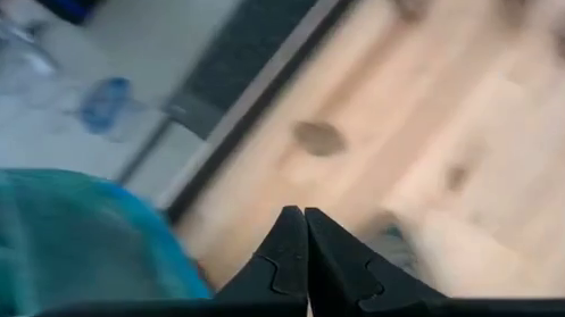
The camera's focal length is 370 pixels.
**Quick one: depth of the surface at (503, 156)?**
34.2 cm

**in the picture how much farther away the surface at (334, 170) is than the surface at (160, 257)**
8.2 cm

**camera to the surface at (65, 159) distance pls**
175.5 cm

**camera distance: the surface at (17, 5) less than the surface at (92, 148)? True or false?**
false

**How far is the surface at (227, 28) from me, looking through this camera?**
82.3 cm

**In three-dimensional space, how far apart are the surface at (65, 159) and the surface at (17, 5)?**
156.8 cm

